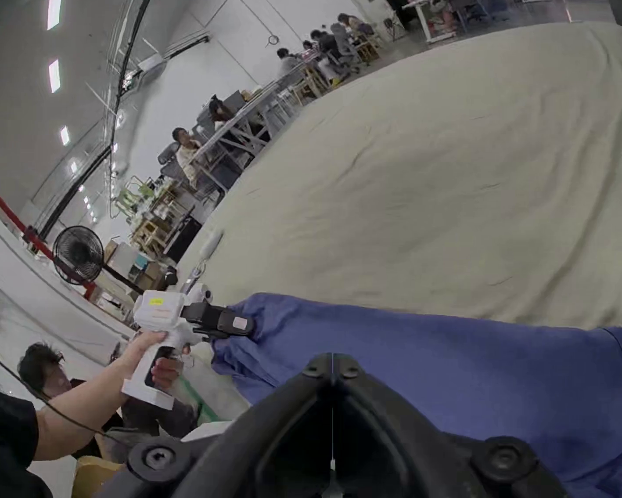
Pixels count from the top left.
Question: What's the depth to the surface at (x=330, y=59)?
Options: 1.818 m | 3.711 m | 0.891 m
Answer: 3.711 m

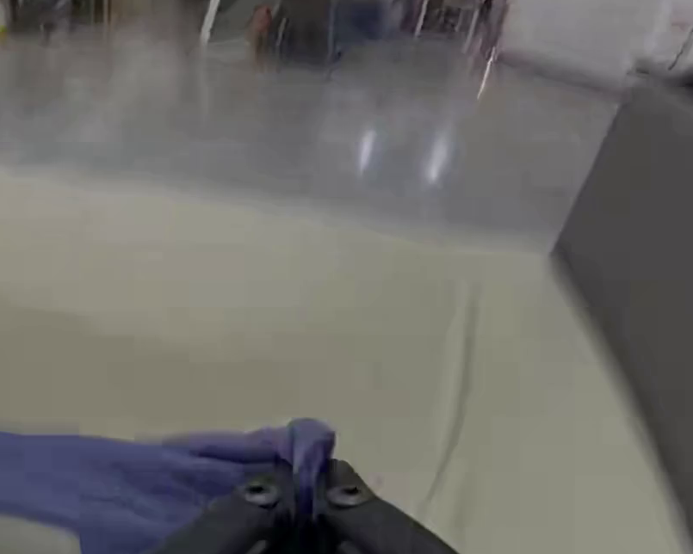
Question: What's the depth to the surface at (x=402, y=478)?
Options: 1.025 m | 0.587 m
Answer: 0.587 m

